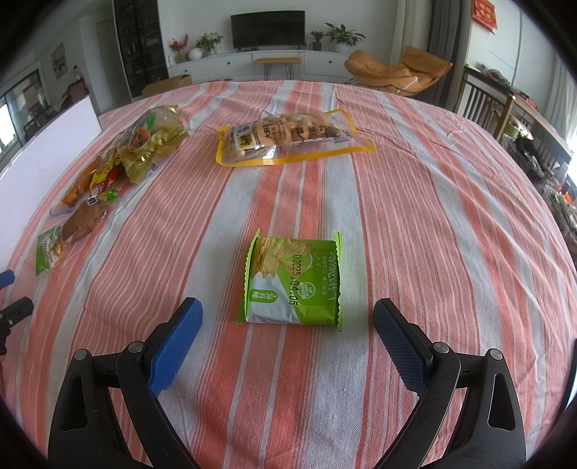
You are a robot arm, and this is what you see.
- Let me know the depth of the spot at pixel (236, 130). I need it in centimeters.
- about 20.4 cm
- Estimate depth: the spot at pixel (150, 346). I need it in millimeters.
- about 66 mm
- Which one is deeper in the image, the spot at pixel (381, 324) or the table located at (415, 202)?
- the table located at (415, 202)
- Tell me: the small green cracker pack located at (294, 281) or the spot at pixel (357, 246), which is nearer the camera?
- the small green cracker pack located at (294, 281)
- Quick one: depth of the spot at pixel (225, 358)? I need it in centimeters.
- about 10.2 cm
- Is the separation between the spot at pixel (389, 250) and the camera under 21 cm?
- yes
